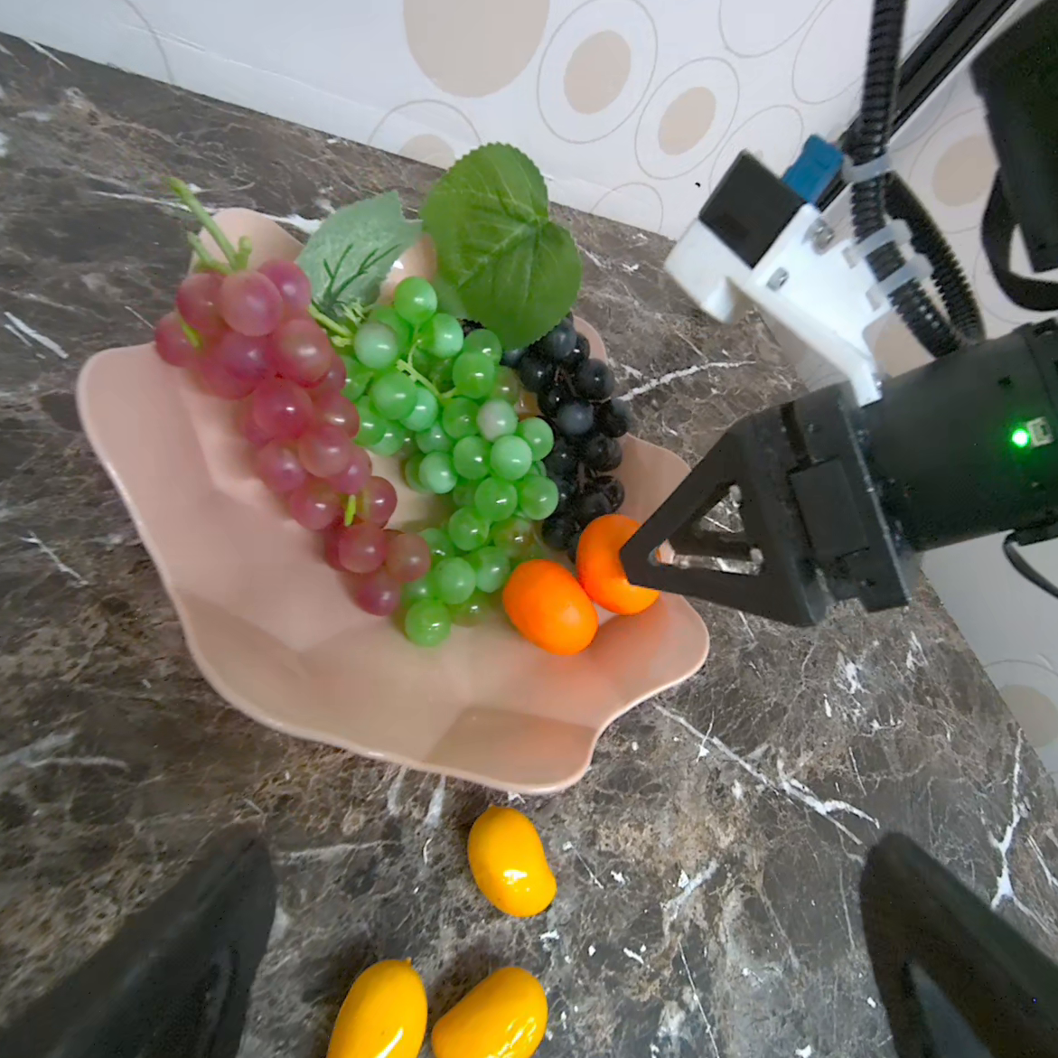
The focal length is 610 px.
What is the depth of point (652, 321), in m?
0.53
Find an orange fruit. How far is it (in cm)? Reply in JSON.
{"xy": [550, 611], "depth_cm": 25.6}
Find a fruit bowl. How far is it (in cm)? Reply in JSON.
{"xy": [484, 709], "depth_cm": 23.5}
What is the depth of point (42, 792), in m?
0.18
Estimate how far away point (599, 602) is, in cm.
26.8
